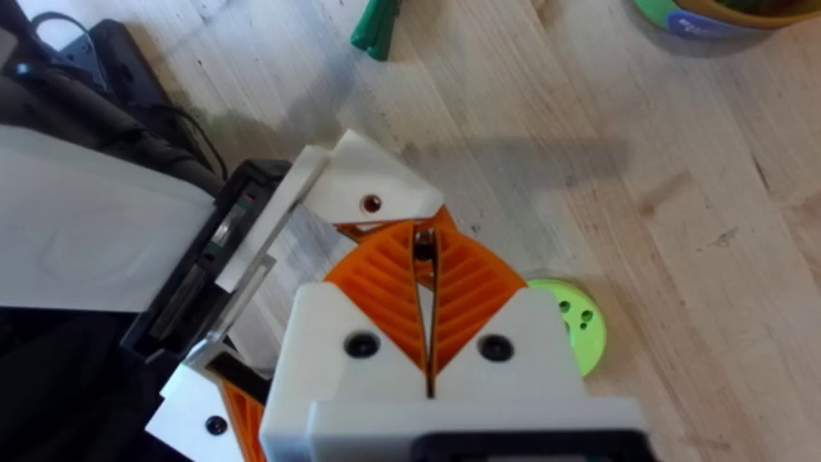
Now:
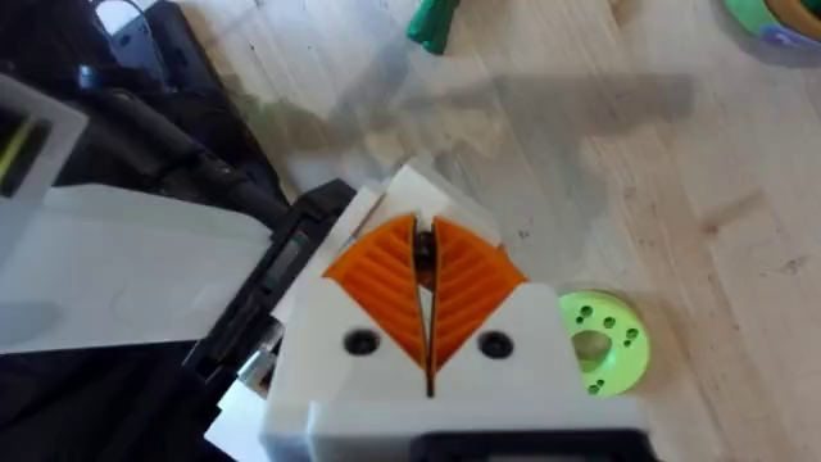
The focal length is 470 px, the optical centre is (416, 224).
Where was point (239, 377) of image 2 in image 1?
[184, 361]
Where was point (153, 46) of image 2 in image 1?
[97, 63]
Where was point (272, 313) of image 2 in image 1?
[217, 282]
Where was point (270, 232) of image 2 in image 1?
[213, 199]
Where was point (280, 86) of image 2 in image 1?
[229, 98]
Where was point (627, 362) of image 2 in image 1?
[585, 345]
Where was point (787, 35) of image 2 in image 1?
[688, 19]
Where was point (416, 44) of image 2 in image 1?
[360, 51]
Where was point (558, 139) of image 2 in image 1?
[500, 134]
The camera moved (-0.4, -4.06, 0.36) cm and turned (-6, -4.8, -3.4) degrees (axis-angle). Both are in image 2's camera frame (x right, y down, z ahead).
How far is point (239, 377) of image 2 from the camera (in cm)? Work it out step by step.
Same point in image 1: (184, 361)
Lens distortion: small
With the camera's turn undone = (184, 361) rotated by (6, 4.8, 3.4) degrees = (230, 293)
Disparity in y = 293 - 377 = -84 px
Pixels from centre = 293 - 224 = 69 px
Depth = (focal length · move down - pixels from centre · move ahead) / disparity = (470 · (-4.06) - 69 · 0.36) / (-84) = (-1908.2 - 24.84) / (-84) = -1933.04 / (-84) = 23.0 cm
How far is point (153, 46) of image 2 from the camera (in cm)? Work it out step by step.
Same point in image 1: (97, 63)
Lens distortion: small
With the camera's turn undone = (97, 63) rotated by (6, 4.8, 3.4) degrees = (151, -2)
Disparity in y = -2 - 46 = -48 px
Pixels from centre = -2 - 224 = -226 px
Depth = (focal length · move down - pixels from centre · move ahead) / disparity = (470 · (-4.06) - (-226) · 0.36) / (-48) = (-1908.2 - (-81.36)) / (-48) = -1826.84 / (-48) = 38.1 cm
